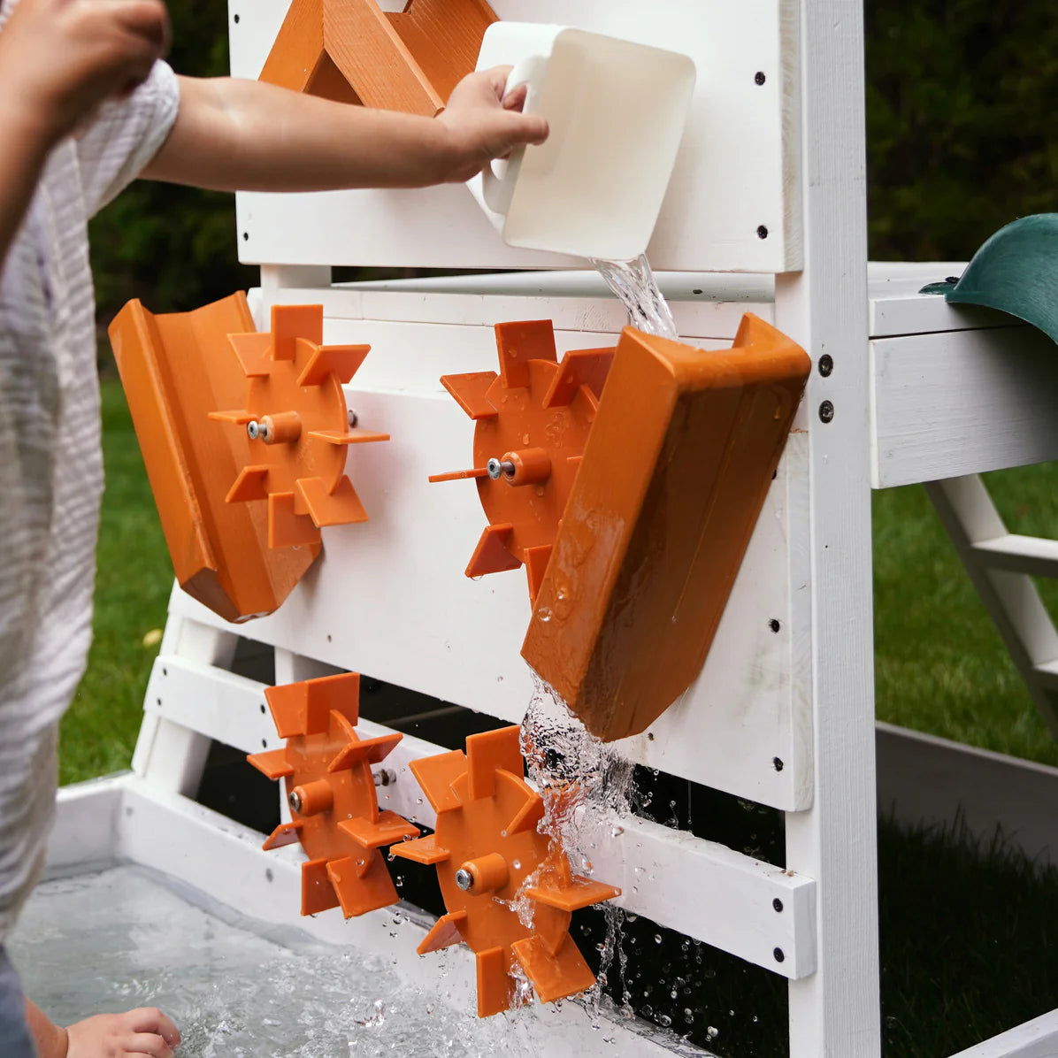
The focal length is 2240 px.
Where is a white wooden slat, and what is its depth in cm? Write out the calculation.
Location: (611, 842)
Edges: (151, 678), (813, 932)
Size in pixels = √((813 − 151)² + (932 − 678)²) = 709 px
Physical size ≈ 43.6 cm
Distance = focal length × physical size ÷ size in pixels = 2240 × 43.6 ÷ 709 = 137.7 cm
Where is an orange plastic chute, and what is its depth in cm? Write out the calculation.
Location: (662, 521)
Edges: (582, 721), (747, 314)
Size in pixels = √((747 − 582)² + (721 − 314)²) = 439 px
Physical size ≈ 24.5 cm
Distance = focal length × physical size ÷ size in pixels = 2240 × 24.5 ÷ 439 = 125.0 cm
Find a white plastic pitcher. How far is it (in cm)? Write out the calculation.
Location: (585, 139)
Edges: (575, 253), (595, 33)
Size in pixels = √((595 − 575)² + (253 − 33)²) = 221 px
Physical size ≈ 12.6 cm
Distance = focal length × physical size ÷ size in pixels = 2240 × 12.6 ÷ 221 = 127.7 cm
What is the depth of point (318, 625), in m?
1.664
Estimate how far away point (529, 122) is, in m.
1.232
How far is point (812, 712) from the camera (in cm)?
128.4
